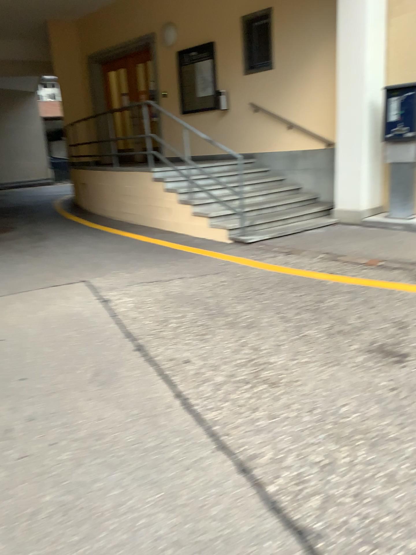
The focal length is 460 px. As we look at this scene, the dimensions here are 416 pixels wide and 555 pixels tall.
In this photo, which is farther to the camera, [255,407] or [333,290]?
[333,290]

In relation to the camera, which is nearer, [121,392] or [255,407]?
[255,407]

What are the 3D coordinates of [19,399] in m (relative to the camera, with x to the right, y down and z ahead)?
(-1.06, 0.72, 2.59)

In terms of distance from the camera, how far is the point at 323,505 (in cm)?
179

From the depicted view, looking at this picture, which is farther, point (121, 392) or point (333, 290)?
point (333, 290)

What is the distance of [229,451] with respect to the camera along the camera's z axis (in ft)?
6.91

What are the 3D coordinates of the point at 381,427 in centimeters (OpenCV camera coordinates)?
(85, 76, 223)

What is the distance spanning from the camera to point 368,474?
6.32 ft

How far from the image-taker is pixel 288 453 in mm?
2074

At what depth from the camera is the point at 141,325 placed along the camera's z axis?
3.46 m

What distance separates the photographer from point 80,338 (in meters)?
3.29

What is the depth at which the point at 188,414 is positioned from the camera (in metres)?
2.39

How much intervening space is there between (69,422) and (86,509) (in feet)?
2.00

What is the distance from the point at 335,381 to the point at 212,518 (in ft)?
3.84

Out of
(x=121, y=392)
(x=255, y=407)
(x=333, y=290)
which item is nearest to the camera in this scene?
(x=255, y=407)

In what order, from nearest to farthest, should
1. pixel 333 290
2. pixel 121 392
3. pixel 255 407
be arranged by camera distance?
pixel 255 407, pixel 121 392, pixel 333 290

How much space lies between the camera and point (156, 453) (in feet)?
6.93

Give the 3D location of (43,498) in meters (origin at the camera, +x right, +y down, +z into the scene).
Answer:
(-0.67, 0.93, 1.89)

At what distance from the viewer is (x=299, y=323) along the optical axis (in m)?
3.42

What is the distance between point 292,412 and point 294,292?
5.84 feet

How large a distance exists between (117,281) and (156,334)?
1.24m

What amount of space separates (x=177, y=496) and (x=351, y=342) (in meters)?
1.69

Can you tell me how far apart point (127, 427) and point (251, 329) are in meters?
1.32
